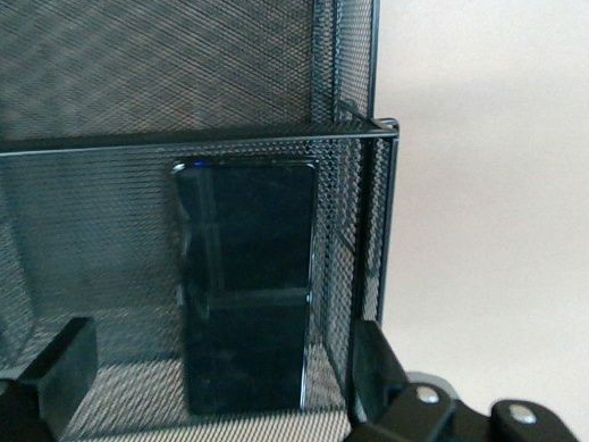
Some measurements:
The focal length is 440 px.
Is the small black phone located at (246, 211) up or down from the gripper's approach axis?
You'd move up.
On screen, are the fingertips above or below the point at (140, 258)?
The fingertips appear below the point at (140, 258) in the frame.
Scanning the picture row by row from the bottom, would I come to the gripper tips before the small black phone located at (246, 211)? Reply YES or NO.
YES.
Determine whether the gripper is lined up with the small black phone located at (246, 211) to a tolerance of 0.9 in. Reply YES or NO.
NO
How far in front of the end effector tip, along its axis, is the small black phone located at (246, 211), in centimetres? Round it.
Roughly 6 cm ahead of the tips.
